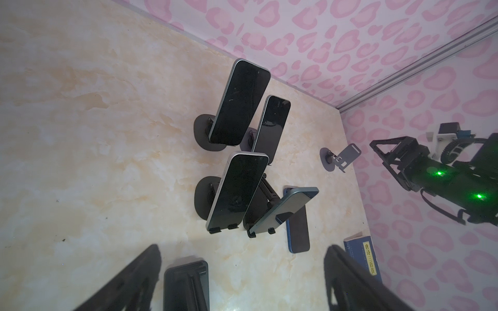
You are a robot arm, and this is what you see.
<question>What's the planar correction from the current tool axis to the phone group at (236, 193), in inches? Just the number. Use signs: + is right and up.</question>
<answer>(-0.3, -3.4)</answer>
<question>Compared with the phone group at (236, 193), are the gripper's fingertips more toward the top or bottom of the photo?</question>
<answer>bottom</answer>
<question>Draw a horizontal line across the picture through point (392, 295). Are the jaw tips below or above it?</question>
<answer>above</answer>
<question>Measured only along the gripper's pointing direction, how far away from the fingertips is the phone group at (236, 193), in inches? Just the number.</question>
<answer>6.3</answer>
